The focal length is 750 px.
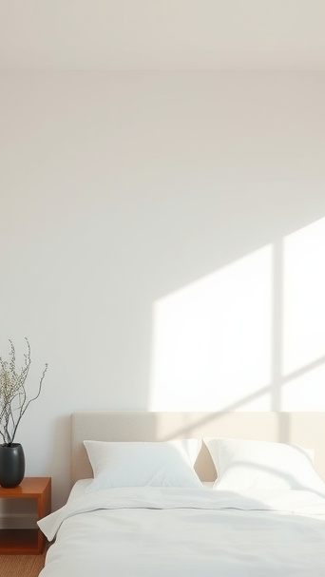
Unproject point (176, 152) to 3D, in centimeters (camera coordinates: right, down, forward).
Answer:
(9, -84, 476)

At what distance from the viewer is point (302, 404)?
15.4ft

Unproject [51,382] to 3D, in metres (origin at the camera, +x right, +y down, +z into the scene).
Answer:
(-0.69, 0.59, 4.71)

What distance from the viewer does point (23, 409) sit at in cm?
471

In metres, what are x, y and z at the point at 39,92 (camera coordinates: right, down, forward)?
(-0.76, -1.21, 4.77)

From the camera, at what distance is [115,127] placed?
4.76m

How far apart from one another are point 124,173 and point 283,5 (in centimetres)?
147

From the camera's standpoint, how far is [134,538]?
3.12m

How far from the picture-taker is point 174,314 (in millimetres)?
4713

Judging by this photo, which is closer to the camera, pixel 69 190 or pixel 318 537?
pixel 318 537

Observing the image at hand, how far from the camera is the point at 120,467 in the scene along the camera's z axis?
418 centimetres

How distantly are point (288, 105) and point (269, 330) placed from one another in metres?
1.40

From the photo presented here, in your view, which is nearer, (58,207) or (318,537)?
(318,537)

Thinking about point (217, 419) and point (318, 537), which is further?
point (217, 419)

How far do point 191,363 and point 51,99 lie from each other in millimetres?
1856

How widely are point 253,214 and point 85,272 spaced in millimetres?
1112

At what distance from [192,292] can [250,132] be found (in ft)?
3.47

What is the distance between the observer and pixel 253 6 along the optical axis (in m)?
3.74

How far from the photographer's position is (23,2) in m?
3.73

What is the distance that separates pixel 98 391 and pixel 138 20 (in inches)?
85.3

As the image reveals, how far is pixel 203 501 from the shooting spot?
3.66m
